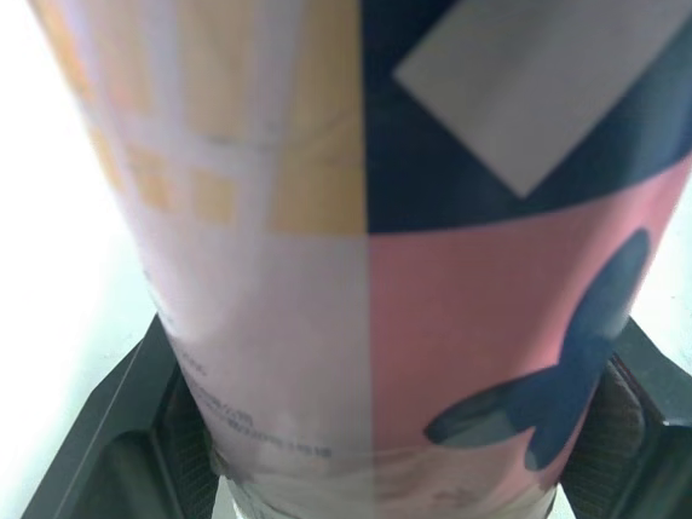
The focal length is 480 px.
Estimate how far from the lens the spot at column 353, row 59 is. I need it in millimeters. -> It's 38 millimeters away.
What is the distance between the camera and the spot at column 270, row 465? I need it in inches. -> It's about 2.2 inches away.
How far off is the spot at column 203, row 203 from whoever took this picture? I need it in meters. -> Roughly 0.046 meters.
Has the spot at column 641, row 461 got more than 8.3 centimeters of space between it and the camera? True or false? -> False.
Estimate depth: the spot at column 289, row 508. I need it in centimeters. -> Its depth is about 6.0 centimeters.
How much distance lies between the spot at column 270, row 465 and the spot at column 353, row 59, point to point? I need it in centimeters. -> 4.6 centimeters
